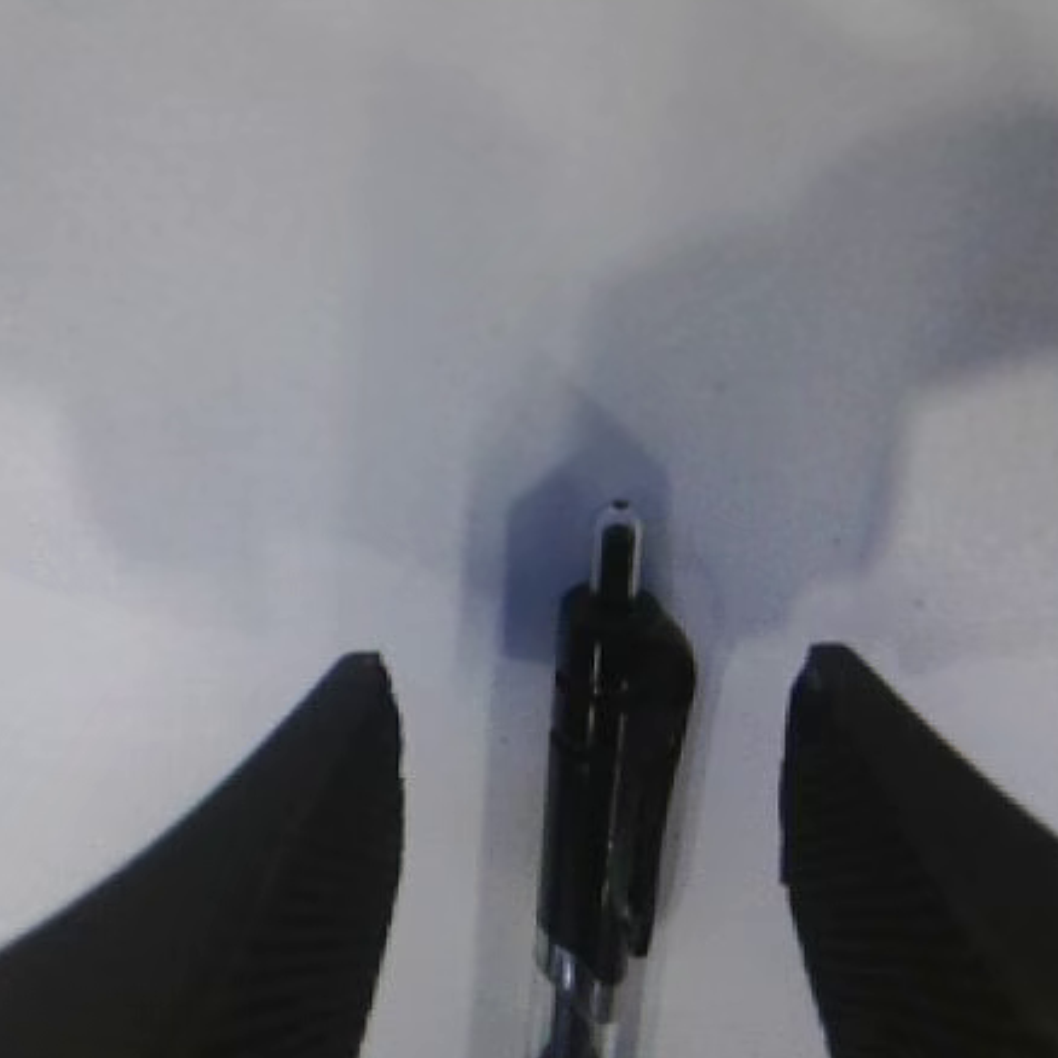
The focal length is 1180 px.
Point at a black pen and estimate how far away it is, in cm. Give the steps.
Location: (614, 798)
Edges: (545, 776), (673, 786)
Size in the image = √((673 − 545)² + (786 − 776)²) = 128 px
Real size ≈ 1.5 cm
Distance = focal length × real size ÷ size in the image = 1180 × 1.5 ÷ 128 = 13.8 cm
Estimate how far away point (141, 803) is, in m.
0.148
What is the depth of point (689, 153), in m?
0.120
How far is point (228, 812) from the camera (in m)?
0.086
